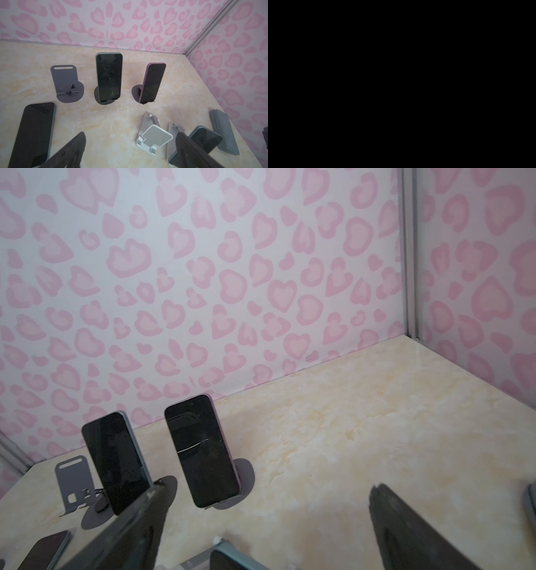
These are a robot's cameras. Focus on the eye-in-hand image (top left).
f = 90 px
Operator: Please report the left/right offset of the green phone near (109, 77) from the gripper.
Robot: left: 5.9 centimeters
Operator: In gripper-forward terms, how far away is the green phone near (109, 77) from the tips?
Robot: 18.8 centimeters
